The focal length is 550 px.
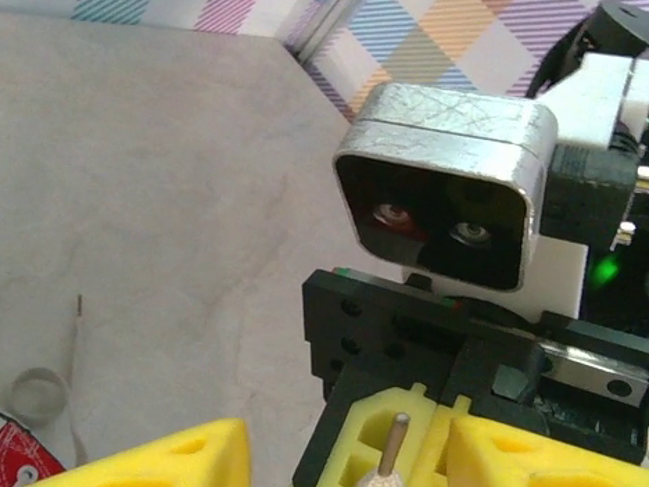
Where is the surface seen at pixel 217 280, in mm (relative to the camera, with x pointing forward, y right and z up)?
(475, -92, -32)

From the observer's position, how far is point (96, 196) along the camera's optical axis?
1.480 feet

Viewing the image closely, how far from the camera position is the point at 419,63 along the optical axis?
855 mm

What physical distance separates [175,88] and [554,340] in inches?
21.96

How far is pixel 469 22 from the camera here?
80.1 centimetres

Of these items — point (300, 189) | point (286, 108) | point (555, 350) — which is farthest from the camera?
point (286, 108)

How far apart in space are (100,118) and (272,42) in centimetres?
42.4

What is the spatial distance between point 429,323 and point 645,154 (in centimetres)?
9.2

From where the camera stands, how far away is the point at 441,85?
2.774ft

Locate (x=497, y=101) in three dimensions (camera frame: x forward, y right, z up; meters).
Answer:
(0.109, 0.035, 0.029)

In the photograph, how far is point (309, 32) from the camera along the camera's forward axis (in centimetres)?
90.8

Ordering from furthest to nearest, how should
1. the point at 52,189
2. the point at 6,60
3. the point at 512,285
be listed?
the point at 6,60, the point at 52,189, the point at 512,285

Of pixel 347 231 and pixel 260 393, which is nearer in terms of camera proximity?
pixel 260 393

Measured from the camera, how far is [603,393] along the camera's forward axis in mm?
145

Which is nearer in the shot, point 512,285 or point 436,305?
point 512,285

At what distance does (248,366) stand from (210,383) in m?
0.04

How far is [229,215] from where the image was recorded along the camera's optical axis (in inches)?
21.23

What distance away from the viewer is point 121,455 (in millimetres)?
78

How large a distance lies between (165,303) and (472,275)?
0.34 metres

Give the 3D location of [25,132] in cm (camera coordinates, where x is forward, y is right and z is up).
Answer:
(44.5, -24.1, 9.0)

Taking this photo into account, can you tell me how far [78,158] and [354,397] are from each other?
0.41m

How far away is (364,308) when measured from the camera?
157 millimetres

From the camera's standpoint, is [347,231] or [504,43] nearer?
[347,231]
